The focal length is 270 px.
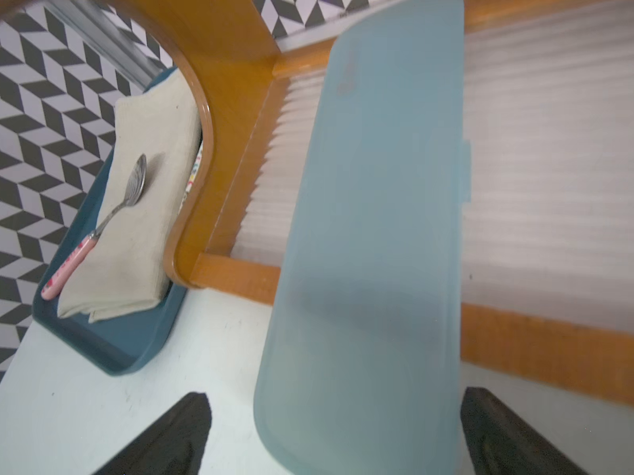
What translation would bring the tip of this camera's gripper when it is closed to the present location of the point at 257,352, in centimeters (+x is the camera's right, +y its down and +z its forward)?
(-3.9, 1.0, 6.1)

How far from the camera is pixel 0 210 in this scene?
328mm

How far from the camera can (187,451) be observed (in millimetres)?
80

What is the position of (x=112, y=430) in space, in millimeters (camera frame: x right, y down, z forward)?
(-144, 126, 180)

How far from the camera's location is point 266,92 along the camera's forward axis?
23.3 cm

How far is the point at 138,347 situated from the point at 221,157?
0.15 meters

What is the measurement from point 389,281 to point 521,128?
3.86 inches

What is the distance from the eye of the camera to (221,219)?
0.19 metres

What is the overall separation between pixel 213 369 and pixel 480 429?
0.14 m

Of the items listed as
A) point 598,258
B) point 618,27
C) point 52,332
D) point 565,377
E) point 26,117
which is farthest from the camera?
point 26,117

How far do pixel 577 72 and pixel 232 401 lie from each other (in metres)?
0.23

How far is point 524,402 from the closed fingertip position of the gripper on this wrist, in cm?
7.3

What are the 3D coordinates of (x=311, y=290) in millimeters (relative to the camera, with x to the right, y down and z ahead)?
(-2, 23, 120)

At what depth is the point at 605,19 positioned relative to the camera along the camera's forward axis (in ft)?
0.44

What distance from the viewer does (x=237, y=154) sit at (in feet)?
0.67

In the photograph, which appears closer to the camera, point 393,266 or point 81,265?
point 393,266

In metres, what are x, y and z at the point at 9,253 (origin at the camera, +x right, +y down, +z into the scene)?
(-0.392, 0.019, 0.333)

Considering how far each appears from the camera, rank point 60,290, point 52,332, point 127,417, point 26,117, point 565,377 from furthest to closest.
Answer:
point 26,117, point 60,290, point 52,332, point 127,417, point 565,377

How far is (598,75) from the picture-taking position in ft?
0.41

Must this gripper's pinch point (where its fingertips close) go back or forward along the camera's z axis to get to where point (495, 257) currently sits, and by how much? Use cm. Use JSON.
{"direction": "forward", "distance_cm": 2.2}

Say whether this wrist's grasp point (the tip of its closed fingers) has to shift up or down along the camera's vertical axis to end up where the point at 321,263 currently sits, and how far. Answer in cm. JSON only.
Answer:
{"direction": "up", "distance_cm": 4.3}

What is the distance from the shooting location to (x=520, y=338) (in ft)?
0.29

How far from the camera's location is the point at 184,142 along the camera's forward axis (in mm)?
252

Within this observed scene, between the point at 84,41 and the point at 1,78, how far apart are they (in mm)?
110

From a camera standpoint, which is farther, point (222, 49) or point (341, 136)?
point (222, 49)

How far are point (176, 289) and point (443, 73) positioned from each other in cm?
20.5

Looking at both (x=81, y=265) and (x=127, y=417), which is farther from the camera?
(x=81, y=265)
